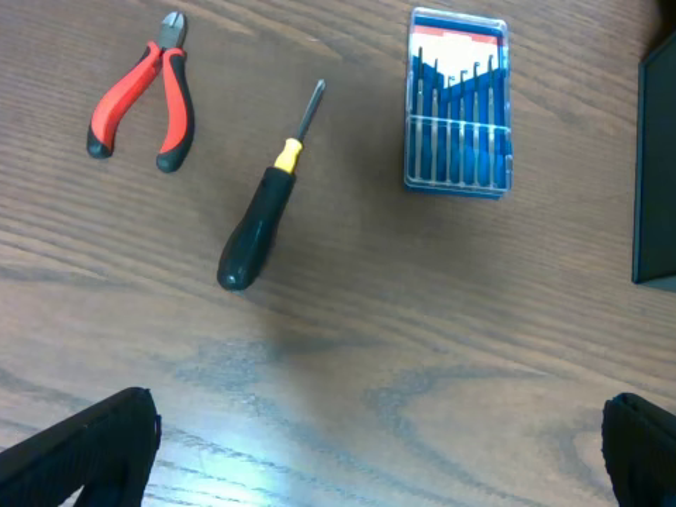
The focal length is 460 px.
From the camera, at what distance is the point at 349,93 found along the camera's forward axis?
31.0 cm

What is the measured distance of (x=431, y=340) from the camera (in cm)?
27.5

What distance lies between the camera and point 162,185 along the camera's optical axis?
0.288 meters

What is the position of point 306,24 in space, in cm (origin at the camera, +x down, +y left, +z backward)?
(-15.9, 2.1, -32.0)

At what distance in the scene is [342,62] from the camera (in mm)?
315

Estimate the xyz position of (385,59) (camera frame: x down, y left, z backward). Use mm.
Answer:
(-136, -34, -318)

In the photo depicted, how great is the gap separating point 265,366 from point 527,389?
15.9 centimetres

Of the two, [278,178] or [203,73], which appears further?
[203,73]

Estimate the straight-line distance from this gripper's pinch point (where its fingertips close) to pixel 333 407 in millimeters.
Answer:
178

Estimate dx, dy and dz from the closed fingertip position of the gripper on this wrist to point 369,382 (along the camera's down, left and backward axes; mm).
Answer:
(42, -11, -173)

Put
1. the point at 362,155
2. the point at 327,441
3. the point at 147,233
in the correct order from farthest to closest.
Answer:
the point at 362,155, the point at 147,233, the point at 327,441

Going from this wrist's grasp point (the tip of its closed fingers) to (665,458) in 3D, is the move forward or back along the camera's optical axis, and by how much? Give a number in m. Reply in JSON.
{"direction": "back", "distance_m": 0.025}

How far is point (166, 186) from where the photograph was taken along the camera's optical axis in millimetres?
287

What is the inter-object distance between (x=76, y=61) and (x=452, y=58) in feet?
0.804

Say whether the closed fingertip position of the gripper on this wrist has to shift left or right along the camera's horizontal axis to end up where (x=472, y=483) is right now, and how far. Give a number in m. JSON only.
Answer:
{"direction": "right", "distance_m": 0.070}

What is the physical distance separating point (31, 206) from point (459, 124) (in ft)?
0.866

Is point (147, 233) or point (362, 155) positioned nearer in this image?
point (147, 233)

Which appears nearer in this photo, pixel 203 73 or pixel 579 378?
pixel 579 378

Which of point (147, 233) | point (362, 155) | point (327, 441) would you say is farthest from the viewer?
point (362, 155)

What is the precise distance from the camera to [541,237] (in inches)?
11.62

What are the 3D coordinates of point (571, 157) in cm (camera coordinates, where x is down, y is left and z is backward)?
(-6.9, -16.6, -31.0)

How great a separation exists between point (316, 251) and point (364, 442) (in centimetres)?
11.5

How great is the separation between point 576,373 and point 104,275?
11.44 inches

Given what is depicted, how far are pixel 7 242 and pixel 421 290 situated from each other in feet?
0.785

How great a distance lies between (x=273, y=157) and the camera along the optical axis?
0.296m

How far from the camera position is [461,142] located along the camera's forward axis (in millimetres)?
295

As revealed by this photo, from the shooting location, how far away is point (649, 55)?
12.49 inches
